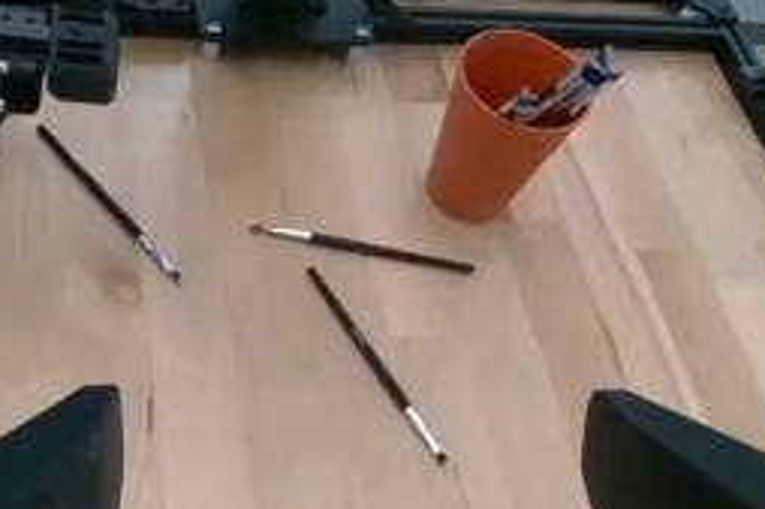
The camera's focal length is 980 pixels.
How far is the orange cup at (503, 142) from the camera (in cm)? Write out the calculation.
Actual size ≈ 12.1 cm
Edges: (481, 222), (534, 34)
Size in the image = √((534 - 481)² + (222 - 34)²) = 195 px
Depth = focal length · actual size / size in the image = 980 · 12.1 / 195 = 60.8 cm
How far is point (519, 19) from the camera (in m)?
0.750
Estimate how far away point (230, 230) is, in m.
0.604
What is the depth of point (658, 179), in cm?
69.8
